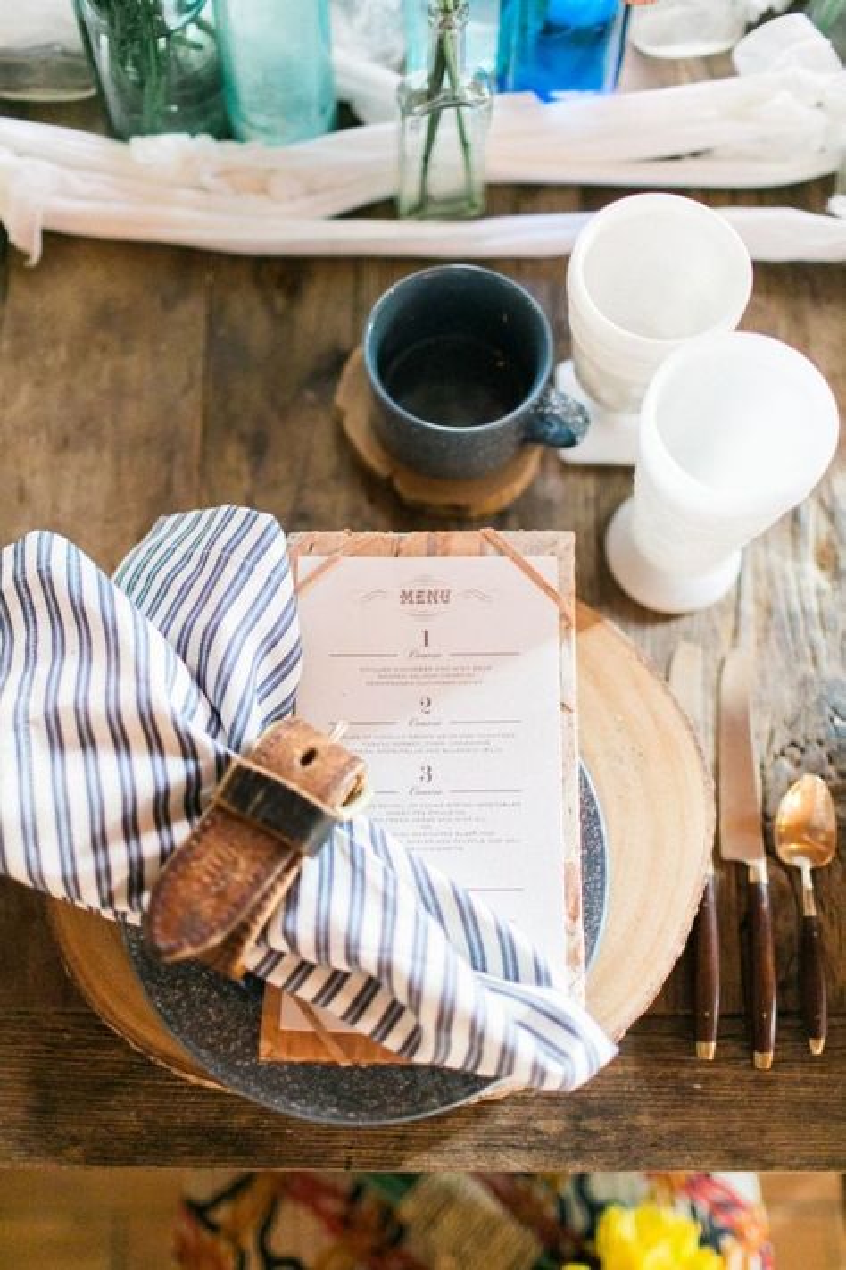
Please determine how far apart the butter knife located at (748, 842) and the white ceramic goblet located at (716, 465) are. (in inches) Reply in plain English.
8 inches

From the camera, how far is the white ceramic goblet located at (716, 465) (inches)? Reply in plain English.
42 inches or so.

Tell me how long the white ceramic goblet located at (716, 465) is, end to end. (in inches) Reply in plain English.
Best guess, 6 inches.

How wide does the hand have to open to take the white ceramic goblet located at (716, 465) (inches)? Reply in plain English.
Roughly 3 inches.

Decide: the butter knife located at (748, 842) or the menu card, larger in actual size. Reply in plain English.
The bigger one is the menu card.

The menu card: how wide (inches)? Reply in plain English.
My estimate is 5 inches.

